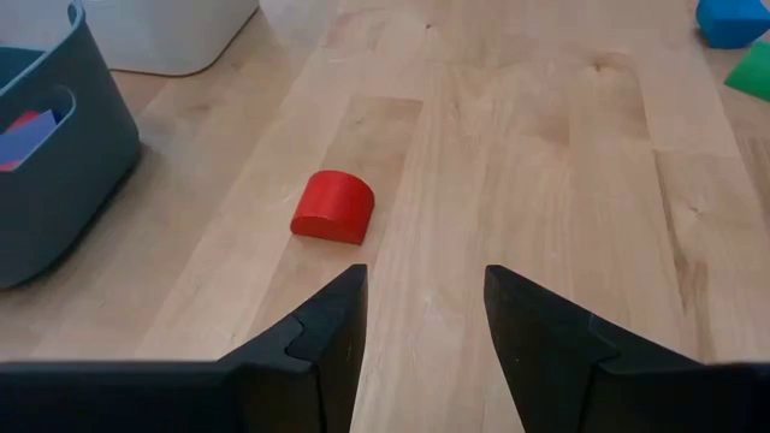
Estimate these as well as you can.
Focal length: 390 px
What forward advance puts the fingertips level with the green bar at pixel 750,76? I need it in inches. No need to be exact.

Close to 7 inches.

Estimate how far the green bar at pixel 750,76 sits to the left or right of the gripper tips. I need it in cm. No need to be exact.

Close to 22 centimetres to the right.

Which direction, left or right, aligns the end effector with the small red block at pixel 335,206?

Left, that's it.

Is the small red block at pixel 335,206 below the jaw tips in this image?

No.

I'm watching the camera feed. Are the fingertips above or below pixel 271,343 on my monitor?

The fingertips appear above pixel 271,343 in the image.

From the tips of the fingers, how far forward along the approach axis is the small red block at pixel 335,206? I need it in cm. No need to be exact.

Close to 9 centimetres.

